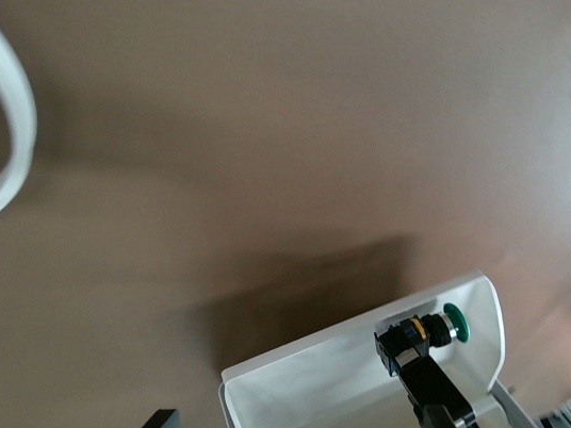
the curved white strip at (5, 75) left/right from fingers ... Left: 6 in.
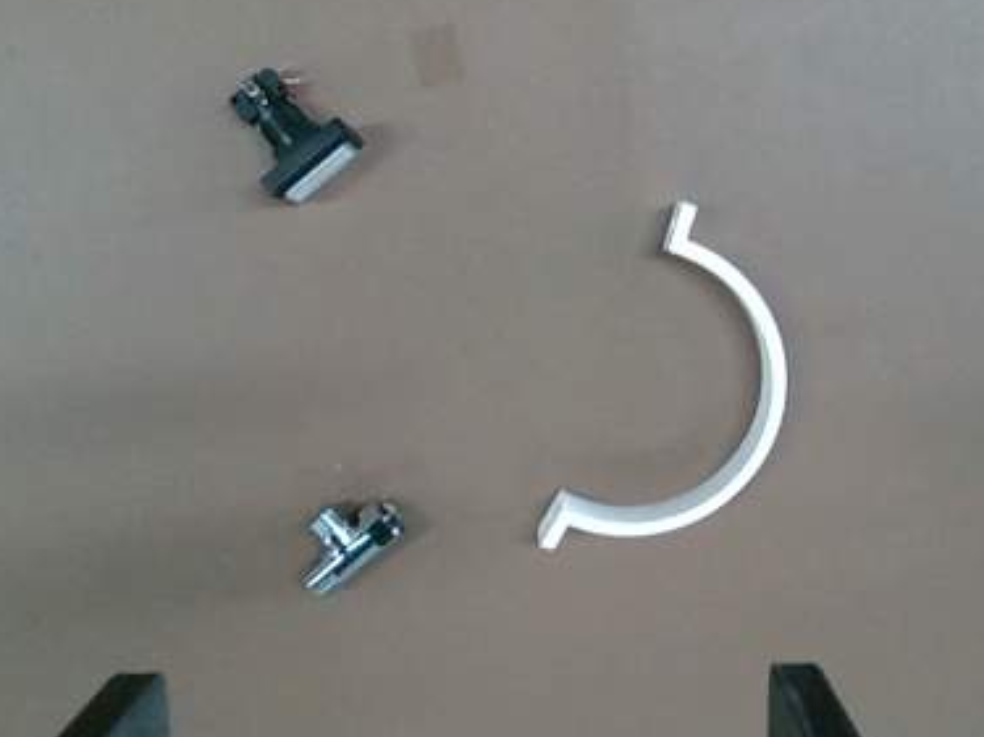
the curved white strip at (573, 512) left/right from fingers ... Right: 1 in.
